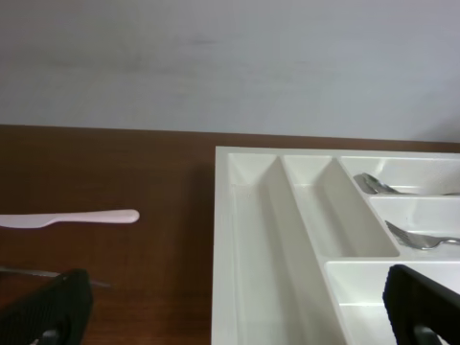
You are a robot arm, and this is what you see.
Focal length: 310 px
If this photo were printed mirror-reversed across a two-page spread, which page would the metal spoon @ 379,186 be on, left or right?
left
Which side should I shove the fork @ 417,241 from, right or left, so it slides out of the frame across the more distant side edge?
right
